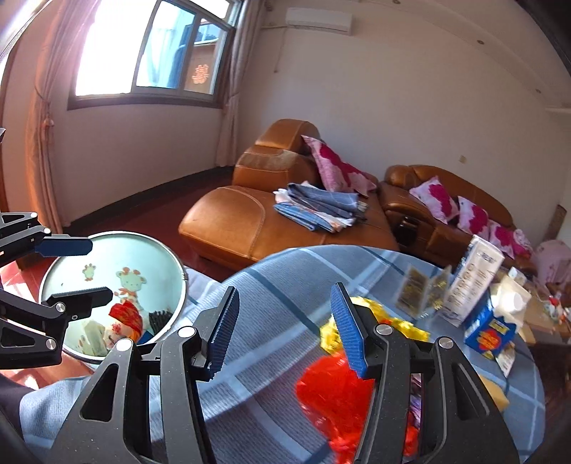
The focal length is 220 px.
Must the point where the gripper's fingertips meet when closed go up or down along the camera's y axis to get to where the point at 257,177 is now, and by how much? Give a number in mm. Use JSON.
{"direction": "up", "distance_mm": 351}

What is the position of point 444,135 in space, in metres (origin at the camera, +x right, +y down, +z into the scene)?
(1.914, -1.170, 1.888)

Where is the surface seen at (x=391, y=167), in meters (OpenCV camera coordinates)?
(1.213, -0.743, 2.163)

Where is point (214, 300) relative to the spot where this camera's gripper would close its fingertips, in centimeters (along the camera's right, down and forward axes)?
(-7.1, 3.1, 8.2)

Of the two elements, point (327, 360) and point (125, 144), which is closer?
point (327, 360)

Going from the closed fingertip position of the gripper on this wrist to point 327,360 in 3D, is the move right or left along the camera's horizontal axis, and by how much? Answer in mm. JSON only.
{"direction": "right", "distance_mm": 32}

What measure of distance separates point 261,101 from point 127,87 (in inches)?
66.24

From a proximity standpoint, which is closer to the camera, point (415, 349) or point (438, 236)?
point (415, 349)

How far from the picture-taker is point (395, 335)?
7.0cm

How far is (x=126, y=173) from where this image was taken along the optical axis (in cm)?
134.6

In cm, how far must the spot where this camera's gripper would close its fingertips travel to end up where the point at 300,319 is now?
10.4

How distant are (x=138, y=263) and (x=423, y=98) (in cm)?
289.4

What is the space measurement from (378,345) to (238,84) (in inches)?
107.48

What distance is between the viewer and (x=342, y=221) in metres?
0.908

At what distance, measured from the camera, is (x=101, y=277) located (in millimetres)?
272

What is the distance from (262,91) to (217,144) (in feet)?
2.849

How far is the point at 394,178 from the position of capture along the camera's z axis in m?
2.029

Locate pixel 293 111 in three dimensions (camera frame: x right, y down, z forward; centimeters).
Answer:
(13.2, -145.9, 232.3)

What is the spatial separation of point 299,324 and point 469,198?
2.605m

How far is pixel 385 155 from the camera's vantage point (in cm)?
223.5

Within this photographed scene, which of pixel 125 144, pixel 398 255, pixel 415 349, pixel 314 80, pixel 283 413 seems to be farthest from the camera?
pixel 314 80

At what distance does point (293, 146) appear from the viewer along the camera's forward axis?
4.423 ft

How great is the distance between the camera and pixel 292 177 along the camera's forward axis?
122.1cm

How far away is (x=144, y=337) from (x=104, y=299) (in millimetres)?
223

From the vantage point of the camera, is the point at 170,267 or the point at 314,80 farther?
the point at 314,80

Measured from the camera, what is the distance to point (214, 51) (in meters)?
1.788

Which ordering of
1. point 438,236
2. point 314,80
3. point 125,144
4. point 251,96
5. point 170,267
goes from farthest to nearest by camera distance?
point 251,96
point 314,80
point 438,236
point 125,144
point 170,267
